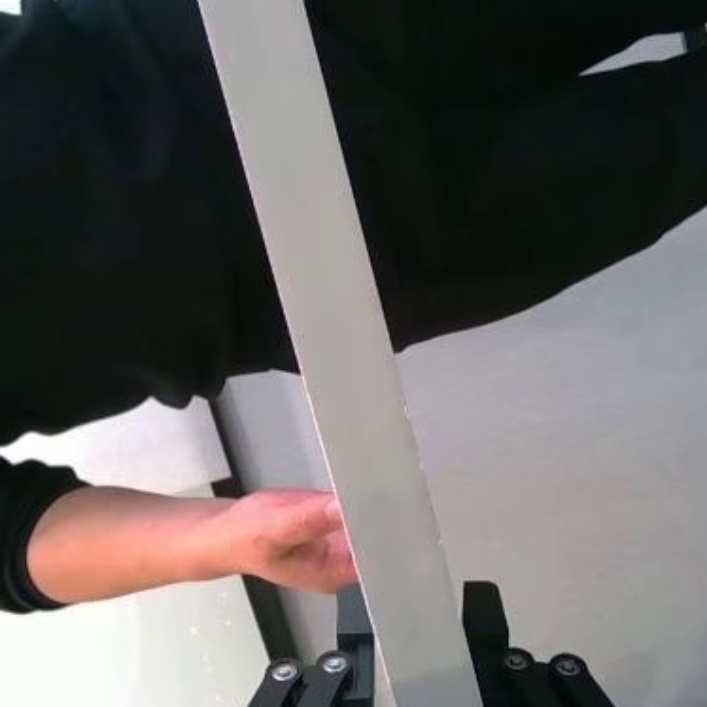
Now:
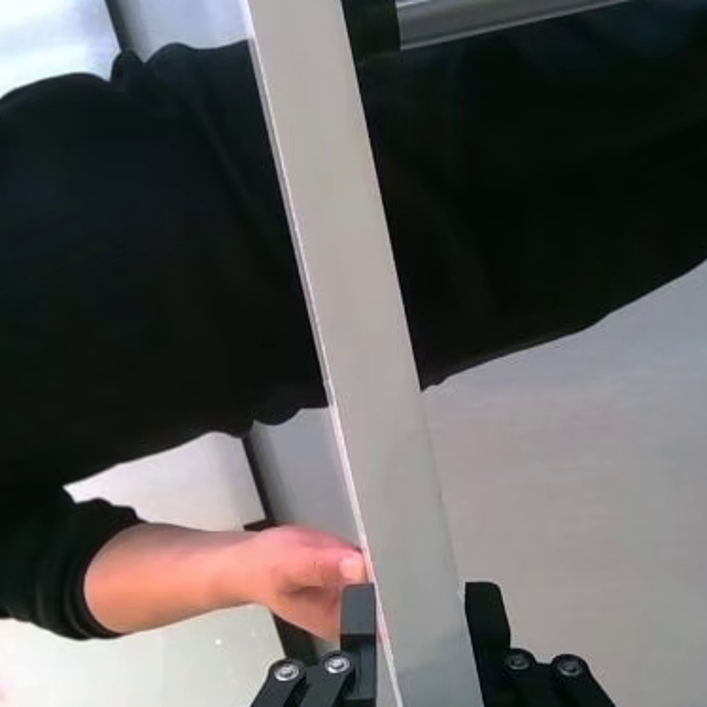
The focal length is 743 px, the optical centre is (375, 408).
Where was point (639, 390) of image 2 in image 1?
[582, 352]
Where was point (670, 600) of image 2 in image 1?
[614, 551]
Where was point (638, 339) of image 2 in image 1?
[579, 304]
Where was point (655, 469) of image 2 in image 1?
[598, 427]
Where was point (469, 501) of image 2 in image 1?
[424, 459]
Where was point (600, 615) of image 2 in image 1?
[549, 566]
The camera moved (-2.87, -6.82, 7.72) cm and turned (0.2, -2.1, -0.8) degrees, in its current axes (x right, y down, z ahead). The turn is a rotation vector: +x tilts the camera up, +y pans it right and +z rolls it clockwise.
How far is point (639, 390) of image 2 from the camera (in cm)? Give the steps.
In image 1: (582, 352)
Lens distortion: small
With the camera's turn undone = (582, 352) rotated by (-0.2, 2.1, 0.8) degrees = (612, 357)
Disparity in y = 357 - 390 = -33 px
Pixels from centre = 357 - 408 = -51 px
Depth = (focal length · move down - pixels from centre · move ahead) / disparity = (743 · (-6.82) - (-51) · 7.72) / (-33) = (-5067.26 - (-393.72)) / (-33) = -4673.54 / (-33) = 141.6 cm
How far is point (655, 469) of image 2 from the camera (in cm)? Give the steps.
In image 1: (598, 427)
Lens distortion: small
With the camera's turn undone = (598, 427) rotated by (-0.2, 2.1, 0.8) degrees = (628, 433)
Disparity in y = 433 - 469 = -36 px
Pixels from centre = 433 - 408 = 25 px
Depth = (focal length · move down - pixels from centre · move ahead) / disparity = (743 · (-6.82) - 25 · 7.72) / (-36) = (-5067.26 - 193) / (-36) = -5260.26 / (-36) = 146.1 cm
